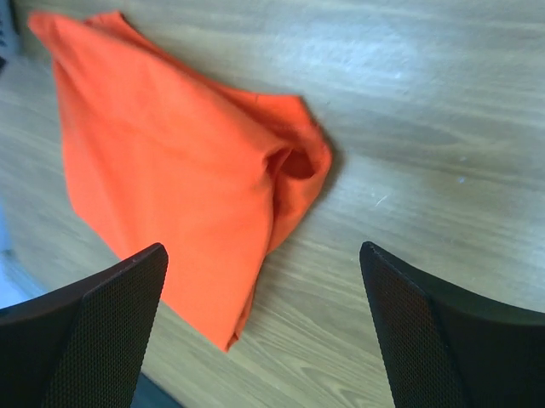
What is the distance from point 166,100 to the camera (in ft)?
0.745

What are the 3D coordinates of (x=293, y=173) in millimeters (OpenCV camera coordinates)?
(11, -19, 203)

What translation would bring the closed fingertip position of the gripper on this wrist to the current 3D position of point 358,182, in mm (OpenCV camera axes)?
(57, -34, 52)

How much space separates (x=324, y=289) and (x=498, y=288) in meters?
0.107

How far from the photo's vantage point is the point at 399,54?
0.551 feet

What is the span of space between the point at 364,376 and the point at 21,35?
48.1cm

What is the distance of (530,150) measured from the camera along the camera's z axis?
15.1cm

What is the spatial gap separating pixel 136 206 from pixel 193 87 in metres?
0.127

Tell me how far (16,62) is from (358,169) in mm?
428

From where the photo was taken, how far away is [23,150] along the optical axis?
455 mm

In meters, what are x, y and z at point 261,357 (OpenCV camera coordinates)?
(-0.013, 0.140, 0.307)

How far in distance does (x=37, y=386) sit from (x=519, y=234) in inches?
7.73

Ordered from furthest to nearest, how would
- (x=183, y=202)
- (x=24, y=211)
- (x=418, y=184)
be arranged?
(x=24, y=211) > (x=183, y=202) > (x=418, y=184)

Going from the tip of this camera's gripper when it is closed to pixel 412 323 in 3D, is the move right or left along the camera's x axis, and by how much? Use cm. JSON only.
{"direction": "right", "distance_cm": 4.5}

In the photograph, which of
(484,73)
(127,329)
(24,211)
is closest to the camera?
(127,329)

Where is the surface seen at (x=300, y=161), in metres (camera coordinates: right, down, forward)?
(0.015, -0.027, 0.202)

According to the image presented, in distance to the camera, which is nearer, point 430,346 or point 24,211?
point 430,346

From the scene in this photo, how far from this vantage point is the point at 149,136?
10.14 inches

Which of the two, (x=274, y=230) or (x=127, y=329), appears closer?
(x=127, y=329)

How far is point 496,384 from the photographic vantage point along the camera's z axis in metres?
0.061

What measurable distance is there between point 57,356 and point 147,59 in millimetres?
201

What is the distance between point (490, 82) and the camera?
15.1cm

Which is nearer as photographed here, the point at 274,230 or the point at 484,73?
the point at 484,73

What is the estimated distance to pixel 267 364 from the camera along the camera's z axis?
304 millimetres

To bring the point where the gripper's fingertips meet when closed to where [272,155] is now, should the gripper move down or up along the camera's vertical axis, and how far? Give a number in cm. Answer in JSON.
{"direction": "up", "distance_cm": 4.9}

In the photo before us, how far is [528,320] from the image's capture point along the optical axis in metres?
0.060

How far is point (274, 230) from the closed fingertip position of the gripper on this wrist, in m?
0.072
